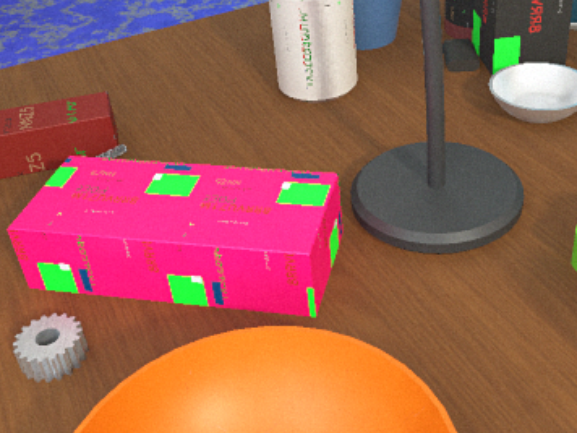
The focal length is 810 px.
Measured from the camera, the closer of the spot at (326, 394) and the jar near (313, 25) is the spot at (326, 394).
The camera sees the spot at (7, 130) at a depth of 65.7 cm.
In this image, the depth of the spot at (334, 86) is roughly 71.4 cm.
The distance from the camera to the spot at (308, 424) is 42.4 cm.
